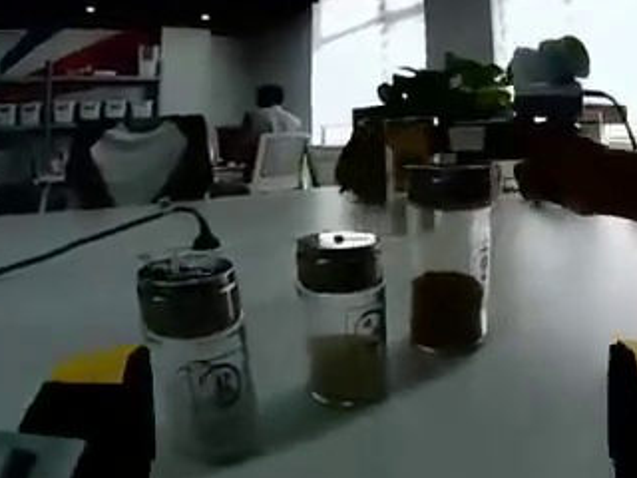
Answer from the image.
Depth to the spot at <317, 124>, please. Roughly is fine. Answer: 433 centimeters, roughly.
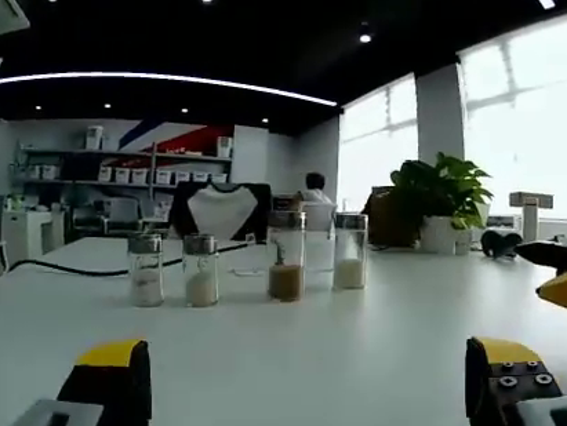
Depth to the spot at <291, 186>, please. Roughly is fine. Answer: 555 centimeters, roughly.
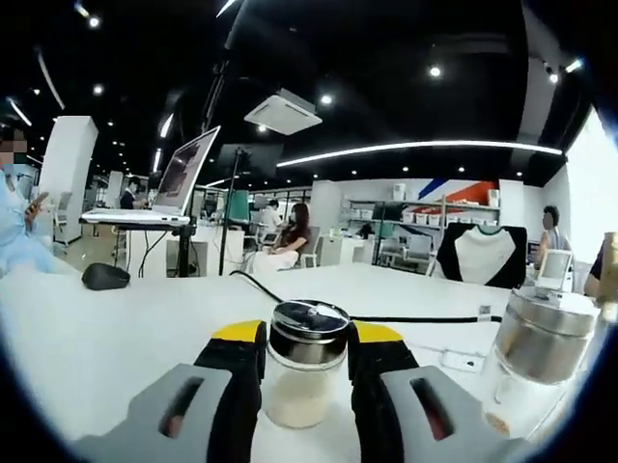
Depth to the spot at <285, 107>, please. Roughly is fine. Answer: 245 centimeters, roughly.
